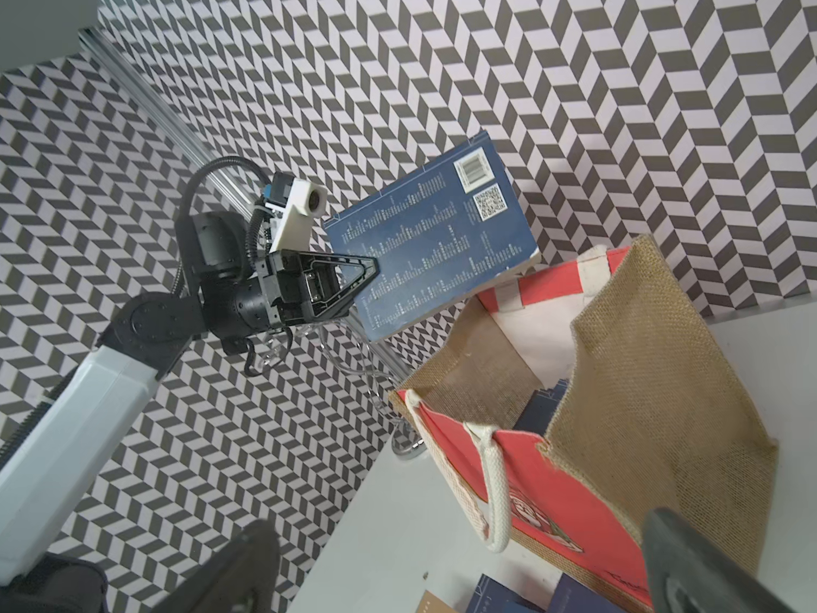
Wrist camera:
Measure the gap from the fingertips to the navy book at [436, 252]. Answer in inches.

I estimate 11.3 inches.

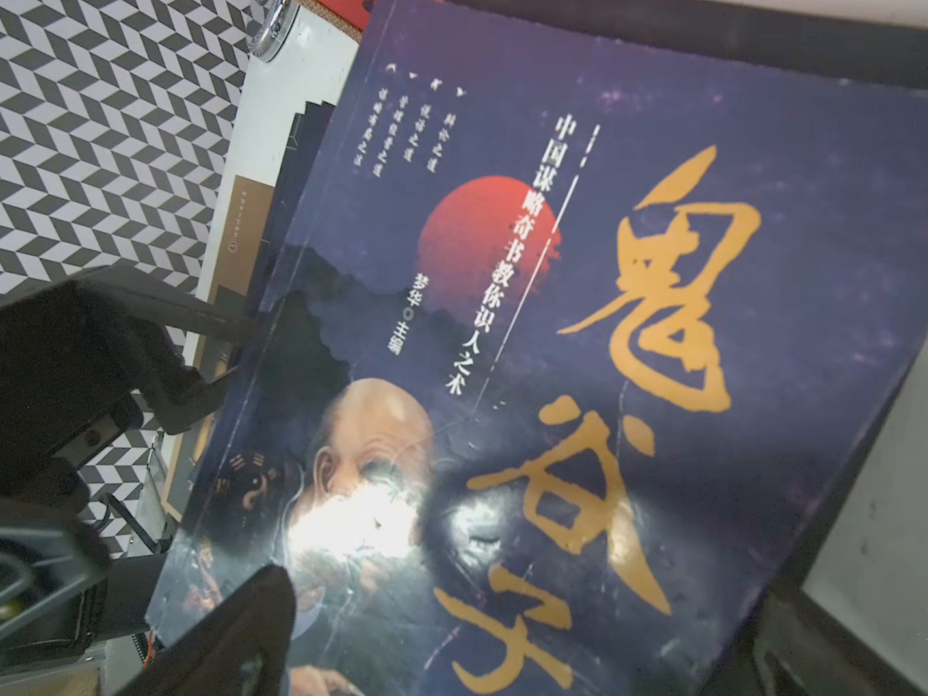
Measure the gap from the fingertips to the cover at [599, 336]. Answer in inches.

I estimate 2.2 inches.

